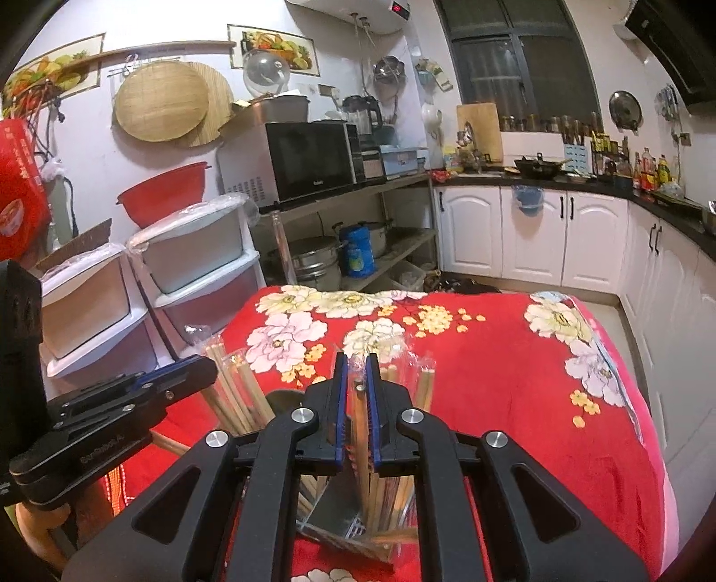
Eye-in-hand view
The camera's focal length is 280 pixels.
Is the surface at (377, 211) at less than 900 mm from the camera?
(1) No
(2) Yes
1
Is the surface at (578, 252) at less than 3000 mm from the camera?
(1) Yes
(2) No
1
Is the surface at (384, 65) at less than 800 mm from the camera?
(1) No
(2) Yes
1
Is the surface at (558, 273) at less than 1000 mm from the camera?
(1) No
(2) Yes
1
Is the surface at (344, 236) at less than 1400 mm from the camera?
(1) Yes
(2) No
1
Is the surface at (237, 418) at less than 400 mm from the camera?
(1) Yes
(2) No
1
